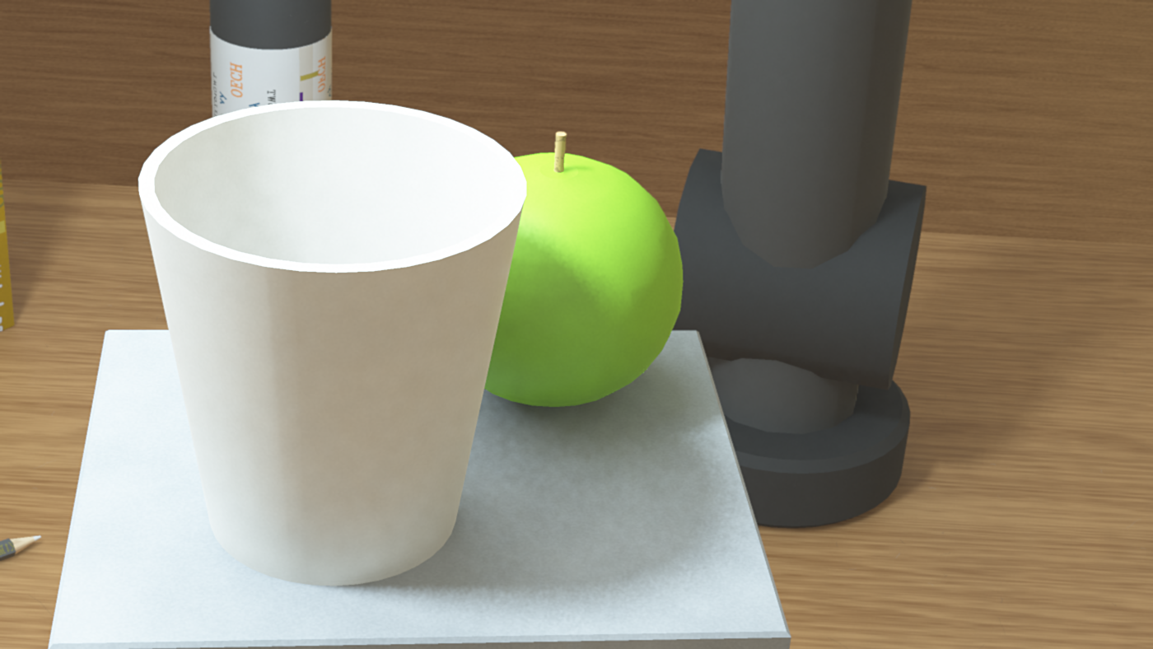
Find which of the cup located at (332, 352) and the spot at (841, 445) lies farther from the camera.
the spot at (841, 445)
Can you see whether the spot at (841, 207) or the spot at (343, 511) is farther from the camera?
the spot at (841, 207)
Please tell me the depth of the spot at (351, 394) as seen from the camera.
approximately 17.3 inches
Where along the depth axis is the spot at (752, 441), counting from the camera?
approximately 34.8 inches
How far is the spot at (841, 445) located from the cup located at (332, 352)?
approximately 19.1 inches
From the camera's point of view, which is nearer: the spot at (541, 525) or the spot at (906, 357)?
the spot at (541, 525)
